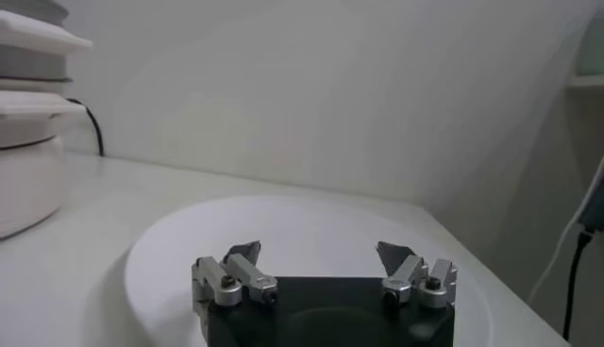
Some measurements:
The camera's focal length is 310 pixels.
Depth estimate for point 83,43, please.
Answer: 279 mm
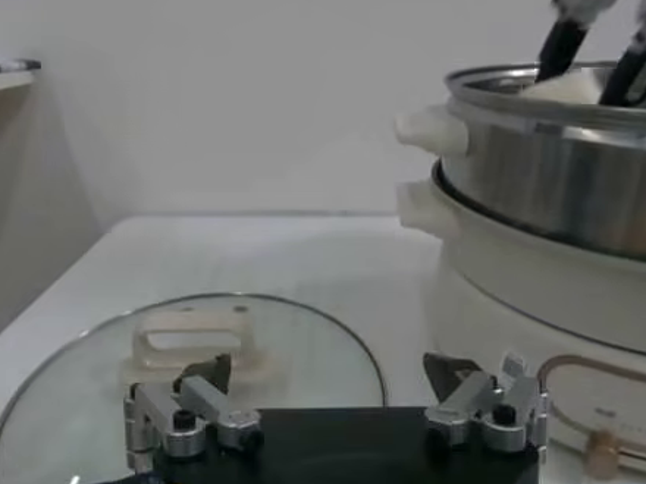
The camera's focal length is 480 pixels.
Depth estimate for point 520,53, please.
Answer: 607 mm
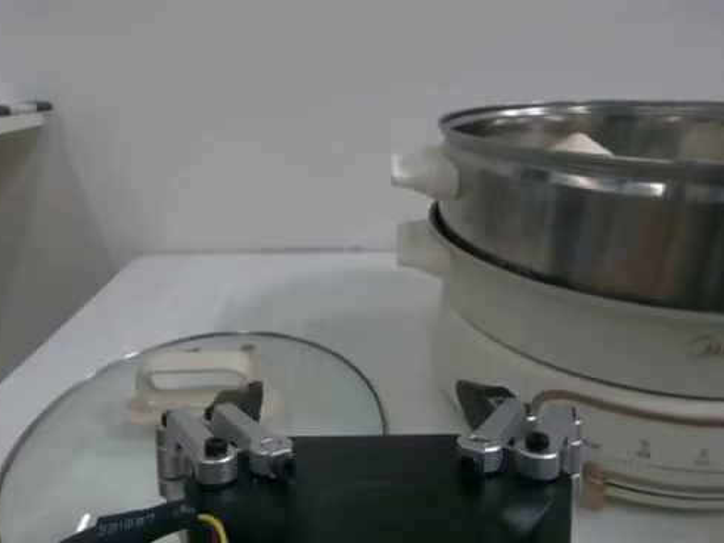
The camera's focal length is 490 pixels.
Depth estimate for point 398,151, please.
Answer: 658 mm
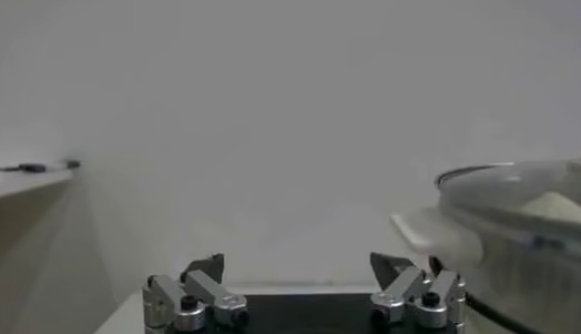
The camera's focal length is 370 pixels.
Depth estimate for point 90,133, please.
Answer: 582 mm
